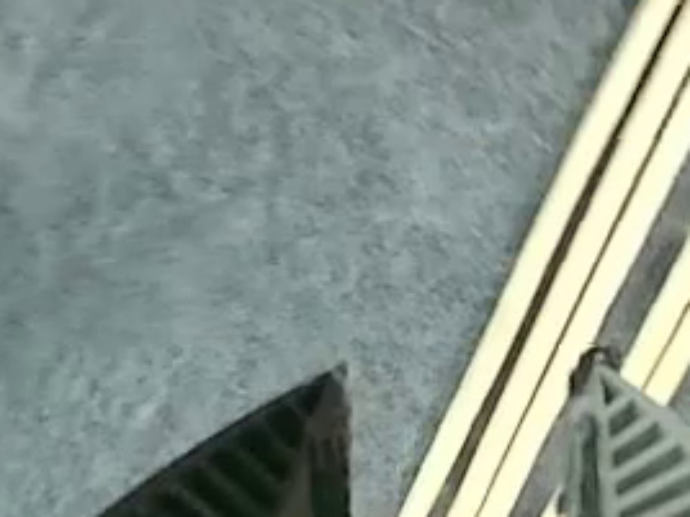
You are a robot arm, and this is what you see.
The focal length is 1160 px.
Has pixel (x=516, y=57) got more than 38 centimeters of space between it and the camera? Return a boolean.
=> false
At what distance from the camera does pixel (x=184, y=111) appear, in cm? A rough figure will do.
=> roughly 23 centimeters
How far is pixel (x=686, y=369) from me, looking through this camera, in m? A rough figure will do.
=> roughly 0.22 meters
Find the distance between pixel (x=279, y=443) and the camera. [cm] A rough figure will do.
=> roughly 12 centimeters
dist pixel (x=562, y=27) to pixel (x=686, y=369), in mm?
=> roughly 70 millimeters
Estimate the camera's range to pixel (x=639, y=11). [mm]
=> roughly 206 millimeters
